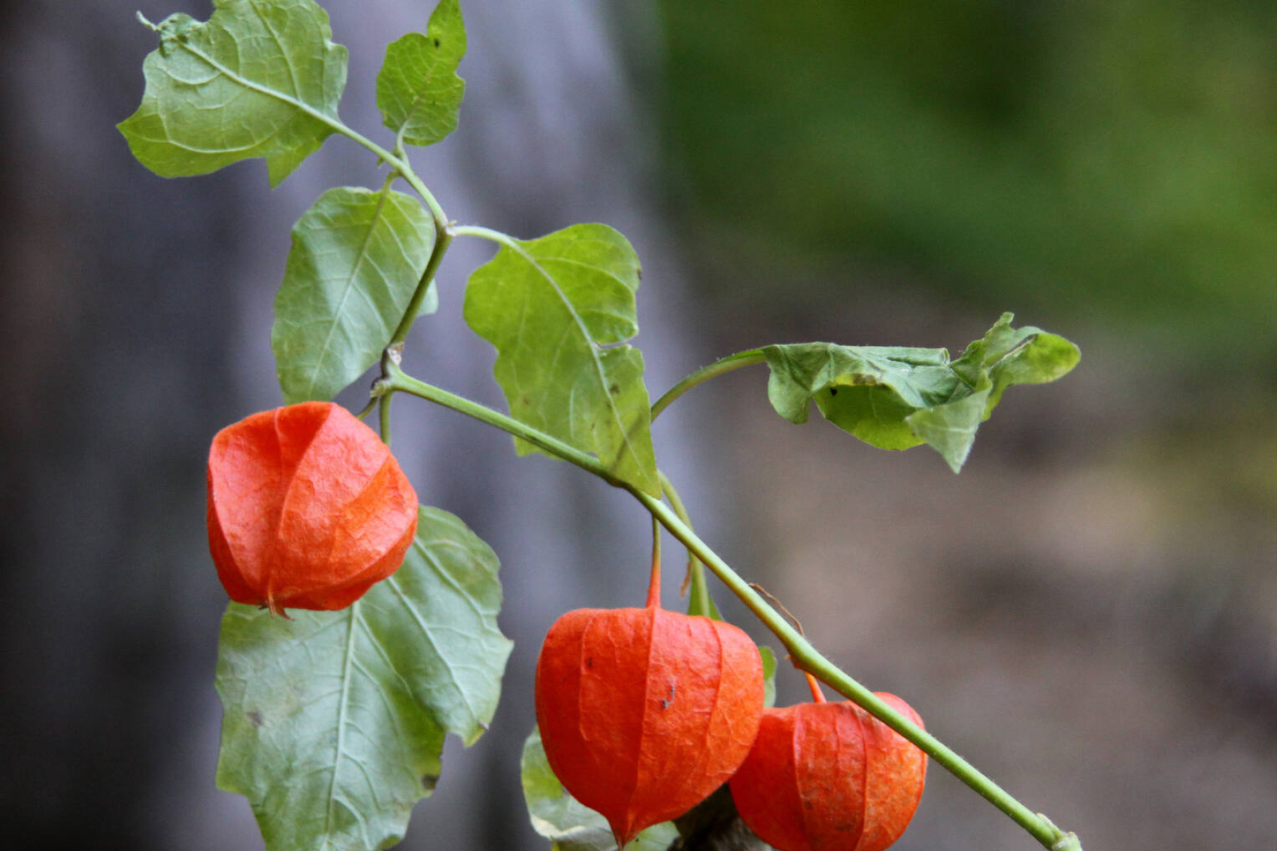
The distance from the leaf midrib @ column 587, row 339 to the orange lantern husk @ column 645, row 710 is 7.2 centimetres.
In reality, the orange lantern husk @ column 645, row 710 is 4.3 centimetres wide.
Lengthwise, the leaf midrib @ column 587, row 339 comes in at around 5.1 centimetres.
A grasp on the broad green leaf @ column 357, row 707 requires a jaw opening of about 5.6 centimetres.
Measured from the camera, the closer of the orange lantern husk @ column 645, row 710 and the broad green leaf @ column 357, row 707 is the orange lantern husk.
